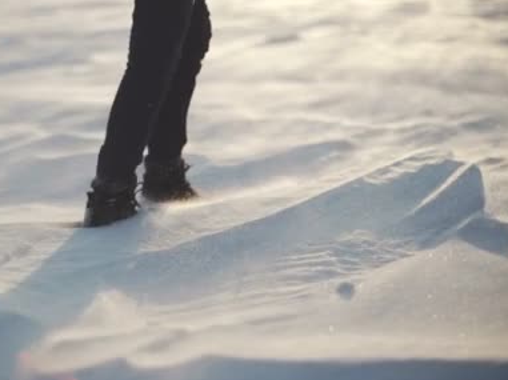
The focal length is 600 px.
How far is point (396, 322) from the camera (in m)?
1.239
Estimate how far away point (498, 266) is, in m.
1.387
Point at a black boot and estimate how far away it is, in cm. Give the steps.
Pixel: (110, 202)
Endpoints: (84, 219), (136, 184)
Size in pixels = sqrt((136 - 84)**2 + (219 - 184)**2) = 63 px
Real size ~ 18.0 cm
Depth = focal length * real size / size in pixels = 600 * 18.0 / 63 = 171.4 cm
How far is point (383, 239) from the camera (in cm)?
154.4
